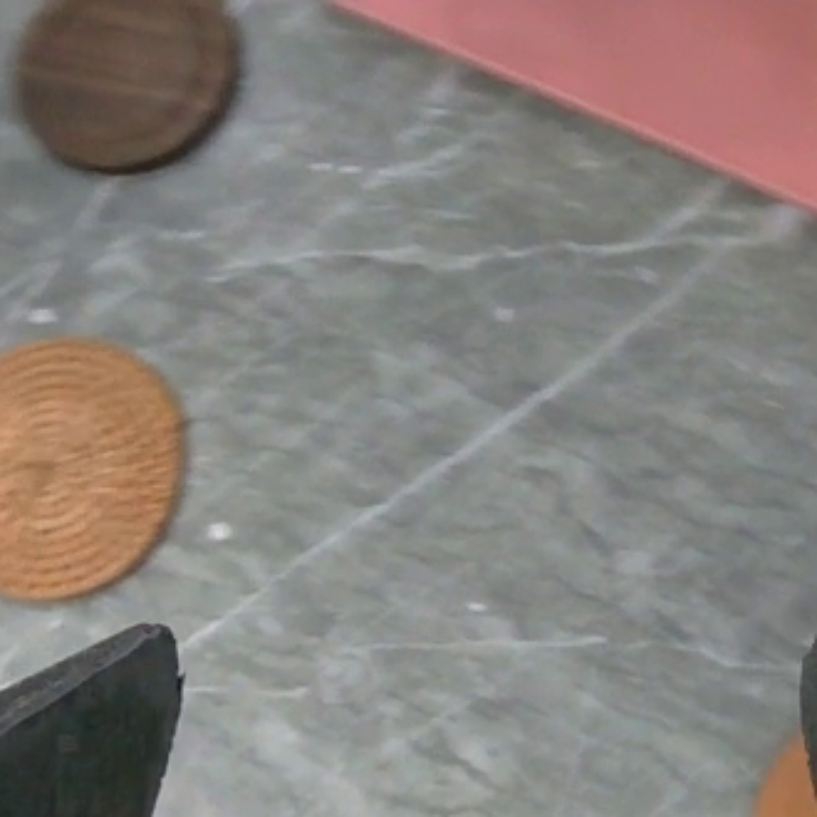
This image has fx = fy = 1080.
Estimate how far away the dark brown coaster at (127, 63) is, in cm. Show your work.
Real size ≈ 8.9 cm
Opposite edges: (18, 68), (236, 68)
Size in the image = 236 − 18 = 218 px
Distance = focal length × real size / size in the image = 1080 × 8.9 / 218 = 44.1 cm
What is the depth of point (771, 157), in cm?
39.7
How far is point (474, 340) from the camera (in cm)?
39.7
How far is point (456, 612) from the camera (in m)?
0.380
